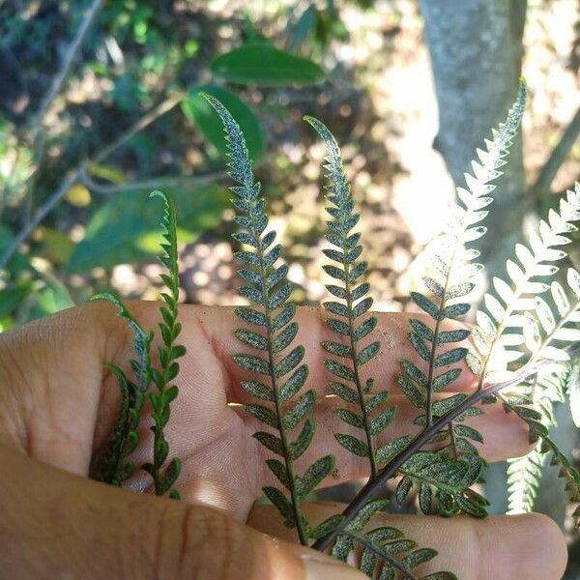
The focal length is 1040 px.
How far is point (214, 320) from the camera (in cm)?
28.1
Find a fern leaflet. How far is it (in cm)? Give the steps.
Position in the image: (271, 342)
Edges: (209, 95), (305, 543)
Apparent size = √((305 − 209)² + (543 − 95)²) = 458 px
True size ≈ 11.0 cm
Distance from the camera = focal length × true size ÷ apparent size = 1040 × 11.0 ÷ 458 = 25.0 cm
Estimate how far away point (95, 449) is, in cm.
26.5
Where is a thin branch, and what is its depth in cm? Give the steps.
Position in the image: (413, 449)
Edges: (312, 545), (548, 362)
Apparent size = √((548 − 312)² + (545 − 362)²) = 299 px
True size ≈ 7.2 cm
Distance from the camera = focal length × true size ÷ apparent size = 1040 × 7.2 ÷ 299 = 25.0 cm
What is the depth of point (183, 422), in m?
0.279
